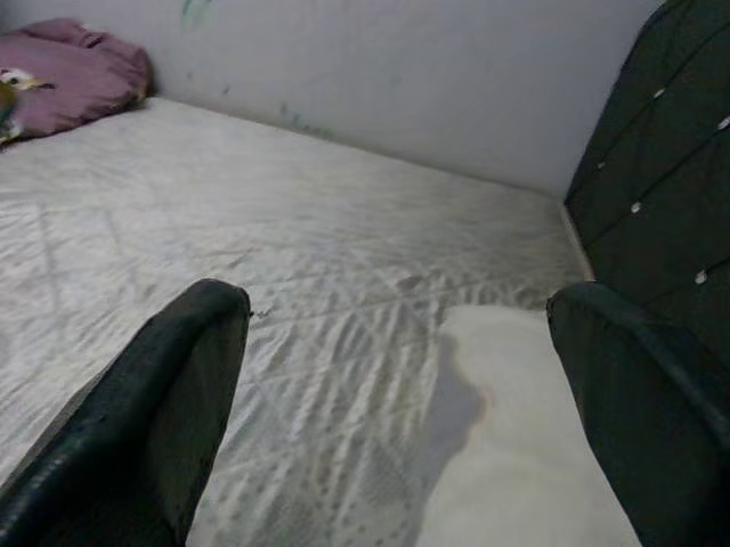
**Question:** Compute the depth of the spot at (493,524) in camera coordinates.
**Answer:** 12.9 in

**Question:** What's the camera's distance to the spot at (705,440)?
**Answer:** 2.4 in

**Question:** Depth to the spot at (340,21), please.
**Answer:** 47.5 in

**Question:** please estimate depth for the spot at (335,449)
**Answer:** 20.1 in

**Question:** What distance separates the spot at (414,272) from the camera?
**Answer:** 32.6 in

